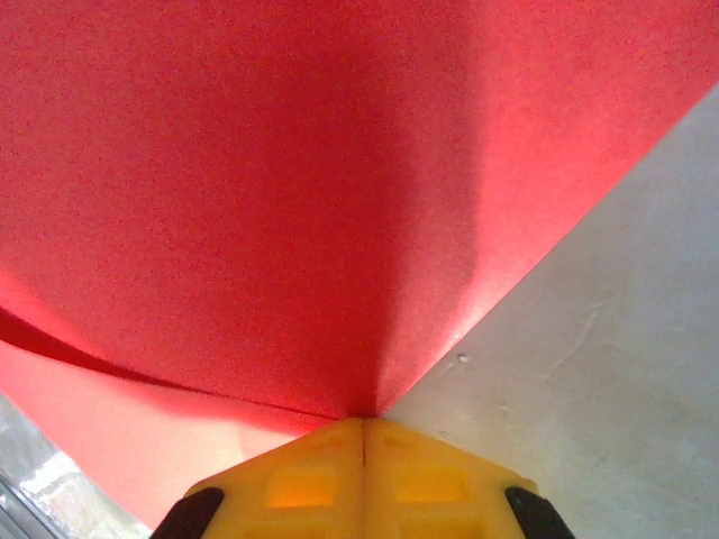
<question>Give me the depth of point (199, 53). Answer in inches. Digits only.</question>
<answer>3.1</answer>
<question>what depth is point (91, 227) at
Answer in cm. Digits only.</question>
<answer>10.8</answer>
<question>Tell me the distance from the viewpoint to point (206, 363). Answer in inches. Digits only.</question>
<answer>4.2</answer>
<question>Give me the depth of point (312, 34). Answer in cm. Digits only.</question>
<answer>6.8</answer>
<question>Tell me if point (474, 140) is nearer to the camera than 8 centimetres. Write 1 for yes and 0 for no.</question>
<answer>1</answer>
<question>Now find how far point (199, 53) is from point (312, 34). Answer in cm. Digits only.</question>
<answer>2.5</answer>
